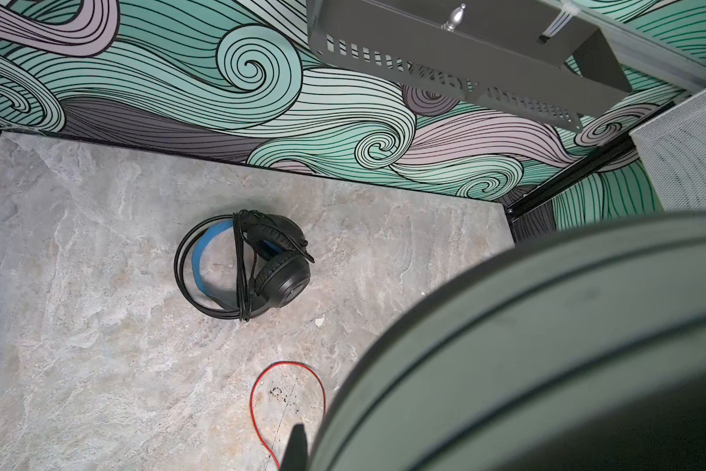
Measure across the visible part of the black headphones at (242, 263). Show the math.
True span ≈ 22.7 cm
Opposite edges: (180, 289), (304, 238)
Span in pixels = sqrt((304 - 180)^2 + (289 - 238)^2) = 134 px
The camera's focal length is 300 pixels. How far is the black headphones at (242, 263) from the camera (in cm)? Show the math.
Distance from the camera = focal length * true span / span in pixels = 300 * 22.7 / 134 = 50.8 cm
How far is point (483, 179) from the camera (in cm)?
76.1
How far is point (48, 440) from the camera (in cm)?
39.9
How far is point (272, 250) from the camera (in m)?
0.51
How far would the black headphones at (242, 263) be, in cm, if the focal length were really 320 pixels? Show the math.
Distance from the camera = focal length * true span / span in pixels = 320 * 22.7 / 134 = 54.2 cm
